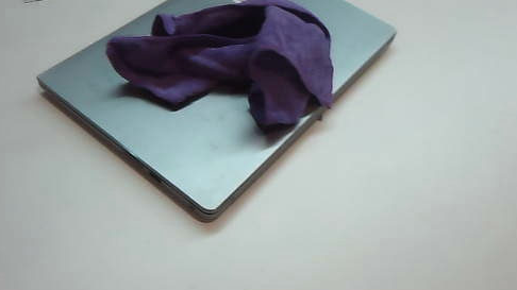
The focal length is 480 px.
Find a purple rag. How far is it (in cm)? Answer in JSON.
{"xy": [266, 45], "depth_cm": 40.6}
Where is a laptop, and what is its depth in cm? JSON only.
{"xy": [202, 151], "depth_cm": 42.7}
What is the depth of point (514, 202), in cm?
44.9
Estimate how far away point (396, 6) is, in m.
0.626
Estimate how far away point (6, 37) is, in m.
0.523
